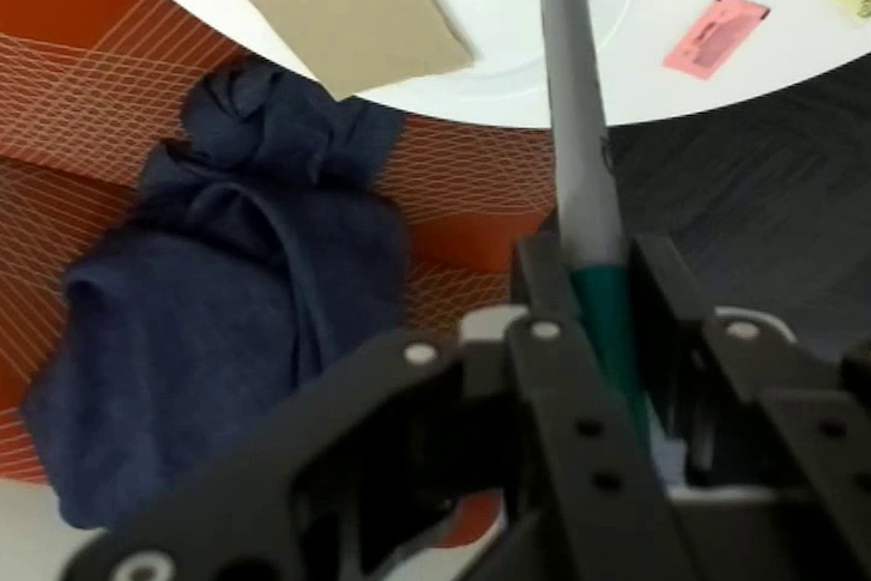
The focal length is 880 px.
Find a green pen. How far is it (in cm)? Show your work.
Position in the image: (592, 232)
Opposite edges: (557, 199), (616, 189)
Size in pixels = sqrt((616 - 557)**2 + (199 - 189)**2) = 60 px
True size ~ 1.2 cm
Distance = focal length * true size / size in pixels = 880 * 1.2 / 60 = 17.6 cm
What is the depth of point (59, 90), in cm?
96.3
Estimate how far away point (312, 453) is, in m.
0.099
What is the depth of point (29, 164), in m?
1.059
